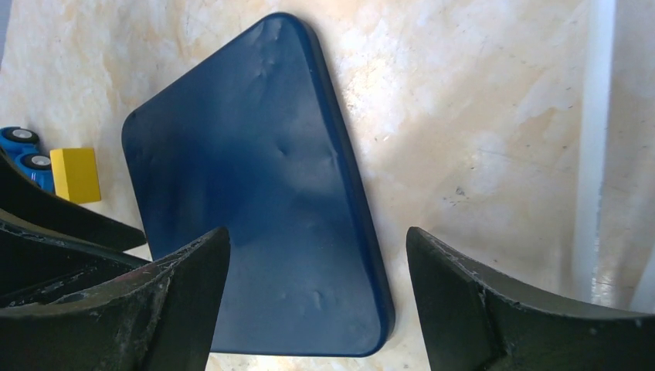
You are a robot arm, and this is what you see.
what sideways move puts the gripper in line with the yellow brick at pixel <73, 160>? Estimate: 0.220 m left.
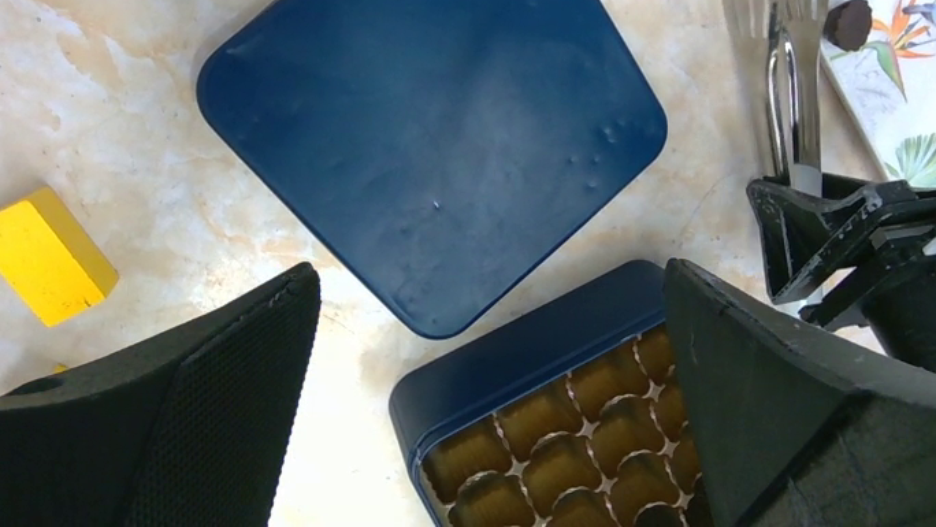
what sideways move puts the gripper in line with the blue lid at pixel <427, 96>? Estimate: 0.031 m left.
